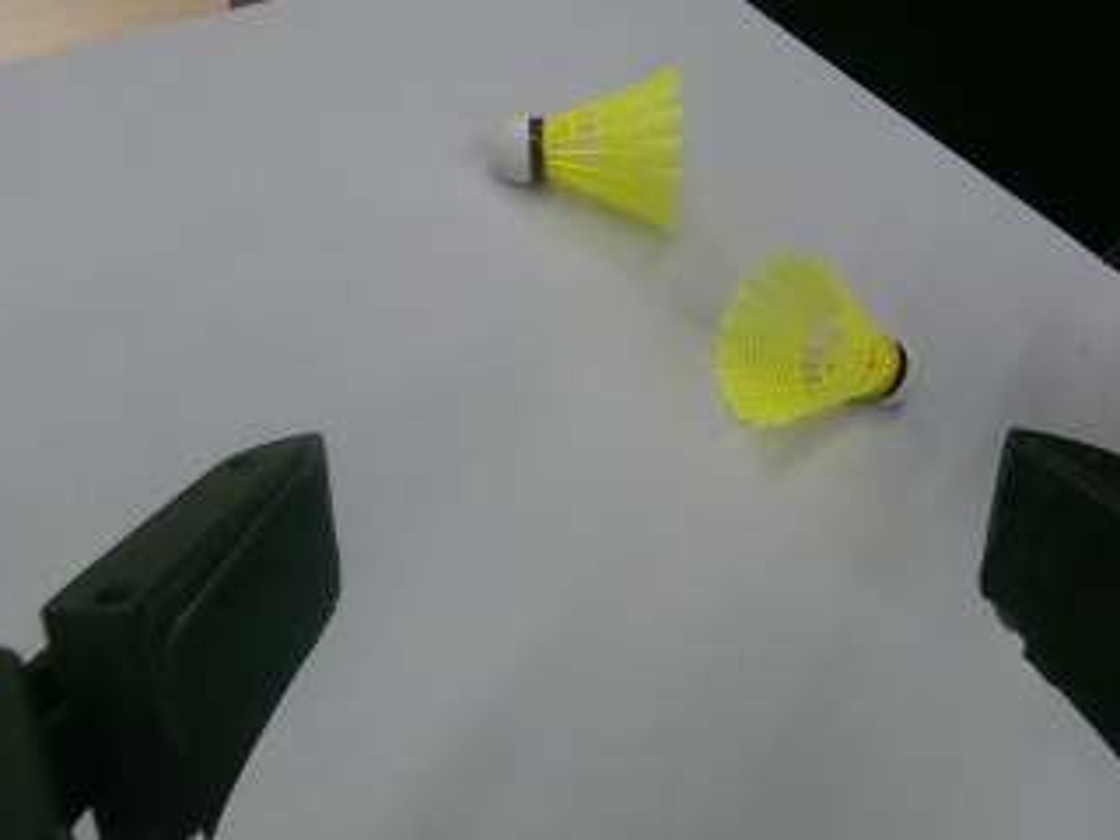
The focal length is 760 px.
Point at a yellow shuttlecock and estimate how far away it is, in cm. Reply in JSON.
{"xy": [603, 148], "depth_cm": 31.2}
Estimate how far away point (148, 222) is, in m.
0.27
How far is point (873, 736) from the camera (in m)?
0.24
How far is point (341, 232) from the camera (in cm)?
29.2
